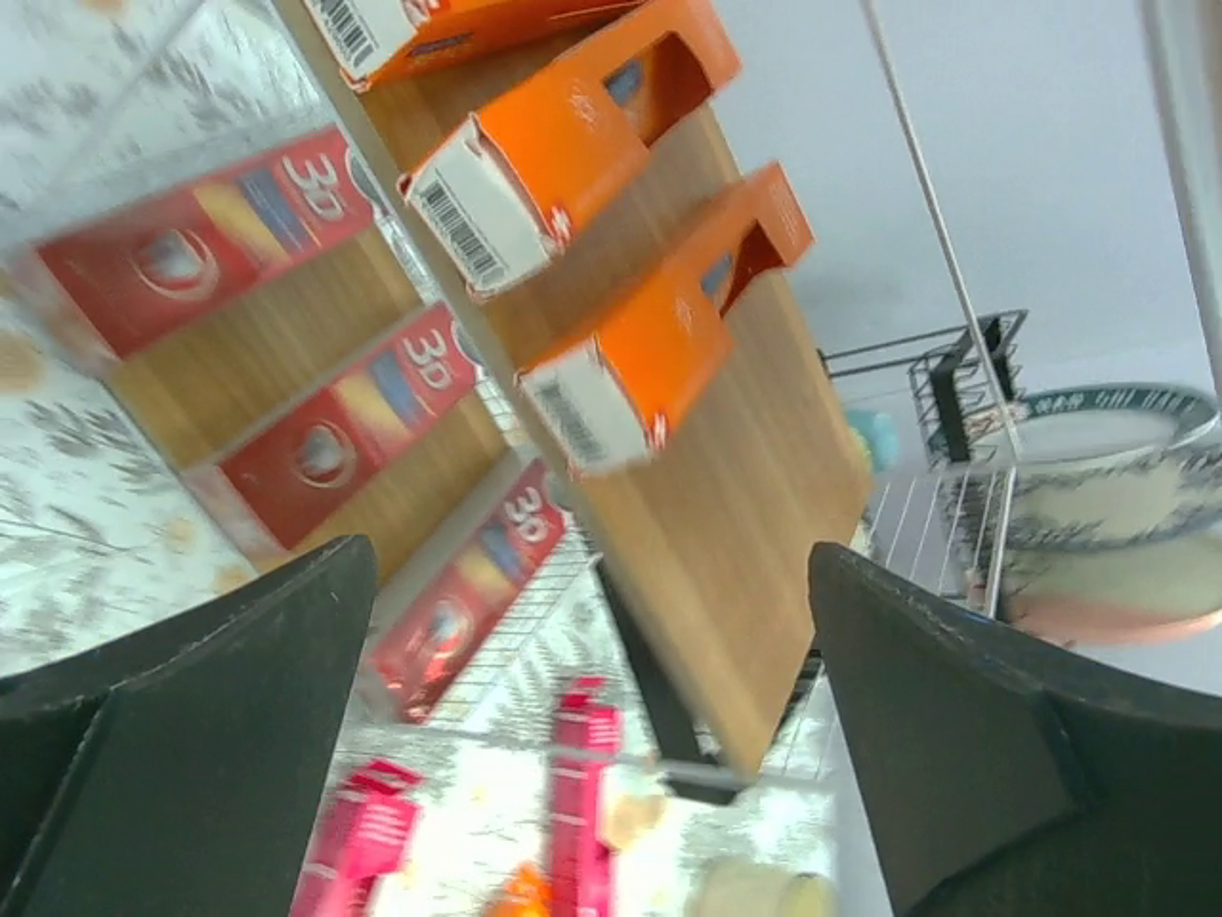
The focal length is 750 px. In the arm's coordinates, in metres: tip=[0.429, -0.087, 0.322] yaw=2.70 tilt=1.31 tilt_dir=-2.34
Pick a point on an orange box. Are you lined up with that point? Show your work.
Orange box: pixel (613, 390)
Where the gripper would land if it went straight down: (81, 617)
Gap right in the image ≈ 0.027 m
Gap up in the image ≈ 0.047 m
Image right, in the arm's axes = (cos(yaw), sin(yaw)) = (cos(2.70), sin(2.70)) = (-0.904, 0.427)
Image up, in the arm's axes = (-sin(yaw), cos(yaw)) = (-0.427, -0.904)
Move = gap right × image right + gap up × image up = 0.027 × (-0.904, 0.427) + 0.047 × (-0.427, -0.904) = (-0.044, -0.031) m
Goal = tip + move = (0.429, -0.087) + (-0.044, -0.031) = (0.385, -0.118) m
Length of the move = √((-0.044)² + (-0.031)²) = 0.054 m
Lined up (within 0.02 m)? 0.054 ≥ 0.02, so no
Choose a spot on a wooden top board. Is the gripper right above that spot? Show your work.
Wooden top board: pixel (707, 533)
Where the gripper would land if it went straight down: (81, 617)
Gap right in the image ≈ 0.116 m
Gap up in the image ≈ 0.026 m
Image right, in the arm's axes = (cos(yaw), sin(yaw)) = (cos(2.70), sin(2.70)) = (-0.904, 0.427)
Image up, in the arm's axes = (-sin(yaw), cos(yaw)) = (-0.427, -0.904)
Move = gap right × image right + gap up × image up = 0.116 × (-0.904, 0.427) + 0.026 × (-0.427, -0.904) = (-0.116, 0.026) m
Goal = tip + move = (0.429, -0.087) + (-0.116, 0.026) = (0.313, -0.061) m
Length of the move = √((-0.116)² + 0.026²) = 0.119 m
Lined up (within 0.02 m)? 0.119 ≥ 0.02, so no
